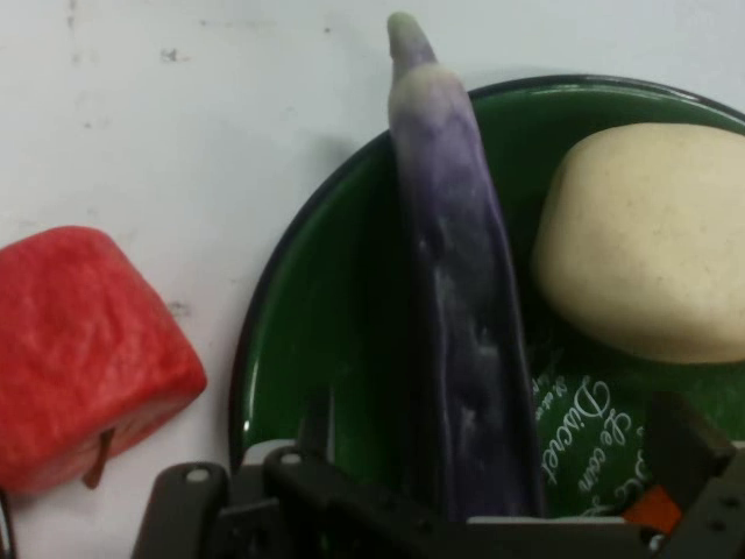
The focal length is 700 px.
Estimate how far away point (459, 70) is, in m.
0.278
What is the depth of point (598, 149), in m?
0.207
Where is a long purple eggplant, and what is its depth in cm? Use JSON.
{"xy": [460, 292], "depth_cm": 19.6}
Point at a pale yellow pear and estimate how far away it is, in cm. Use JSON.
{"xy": [652, 245], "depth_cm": 19.3}
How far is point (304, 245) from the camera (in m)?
0.221
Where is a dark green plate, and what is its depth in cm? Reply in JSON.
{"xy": [297, 351], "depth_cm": 22.1}
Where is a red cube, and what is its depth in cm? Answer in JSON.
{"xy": [82, 351], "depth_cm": 18.6}
